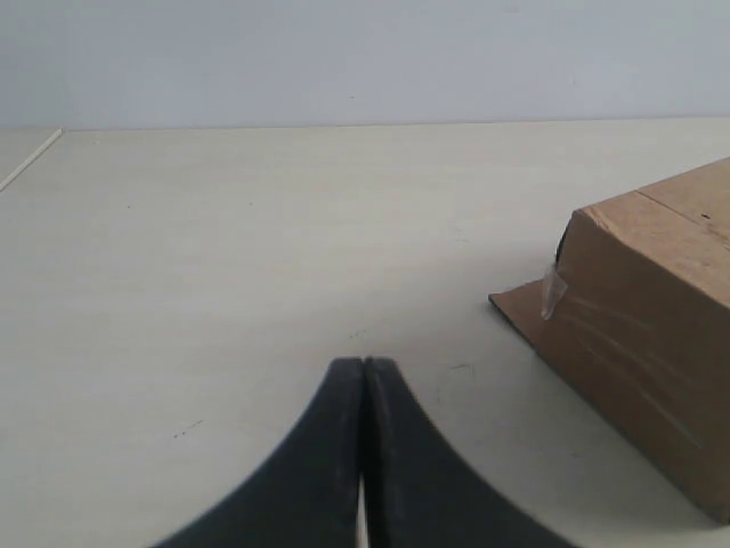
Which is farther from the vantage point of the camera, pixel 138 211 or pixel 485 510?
pixel 138 211

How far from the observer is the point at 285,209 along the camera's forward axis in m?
0.51

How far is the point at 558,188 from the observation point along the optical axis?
53.1 cm

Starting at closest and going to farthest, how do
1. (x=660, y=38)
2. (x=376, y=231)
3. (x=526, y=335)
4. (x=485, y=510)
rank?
(x=485, y=510) < (x=526, y=335) < (x=376, y=231) < (x=660, y=38)

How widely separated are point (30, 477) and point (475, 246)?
0.33 m

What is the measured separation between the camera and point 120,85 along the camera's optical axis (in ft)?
2.06

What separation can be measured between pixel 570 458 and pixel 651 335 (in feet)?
0.26

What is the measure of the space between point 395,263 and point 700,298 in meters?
0.23

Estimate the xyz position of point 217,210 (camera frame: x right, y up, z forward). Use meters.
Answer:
(-0.133, 0.035, 0.512)

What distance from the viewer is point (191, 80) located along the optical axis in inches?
24.67

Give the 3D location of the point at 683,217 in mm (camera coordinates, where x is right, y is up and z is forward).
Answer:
(167, 16, 295)

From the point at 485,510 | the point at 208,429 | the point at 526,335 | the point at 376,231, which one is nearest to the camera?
the point at 485,510

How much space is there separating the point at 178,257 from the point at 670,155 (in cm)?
49.3

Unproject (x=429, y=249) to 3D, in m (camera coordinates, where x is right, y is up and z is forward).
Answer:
(0.054, -0.001, 0.454)

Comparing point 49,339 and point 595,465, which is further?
point 49,339

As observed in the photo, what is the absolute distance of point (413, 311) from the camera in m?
0.39

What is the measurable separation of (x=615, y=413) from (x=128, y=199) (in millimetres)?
443

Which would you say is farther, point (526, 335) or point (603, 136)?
point (603, 136)

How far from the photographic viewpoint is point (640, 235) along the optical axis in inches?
11.06

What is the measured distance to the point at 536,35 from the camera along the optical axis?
60.7cm

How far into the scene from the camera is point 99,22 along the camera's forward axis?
0.58 m

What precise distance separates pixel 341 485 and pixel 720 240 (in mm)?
274

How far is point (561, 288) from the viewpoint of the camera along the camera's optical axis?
0.32 metres
